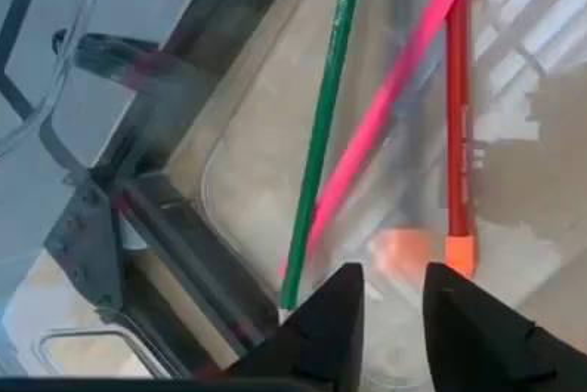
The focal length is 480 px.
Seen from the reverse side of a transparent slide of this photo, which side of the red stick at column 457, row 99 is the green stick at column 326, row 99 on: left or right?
right
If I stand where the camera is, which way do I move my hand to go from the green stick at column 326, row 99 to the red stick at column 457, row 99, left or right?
right
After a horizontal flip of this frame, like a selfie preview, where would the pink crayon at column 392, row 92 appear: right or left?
left
